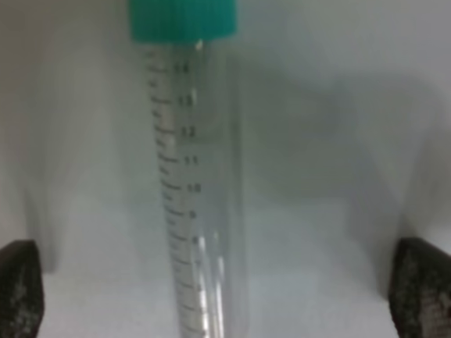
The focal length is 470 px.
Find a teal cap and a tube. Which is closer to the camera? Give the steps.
Teal cap: at (182, 9), depth ≈ 9.0 cm
Tube: at (197, 182), depth ≈ 11.2 cm
Comparison: 9.0 < 11.2
Closer: teal cap
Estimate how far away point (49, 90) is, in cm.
10.9
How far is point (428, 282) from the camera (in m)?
0.101
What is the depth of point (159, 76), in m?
0.103
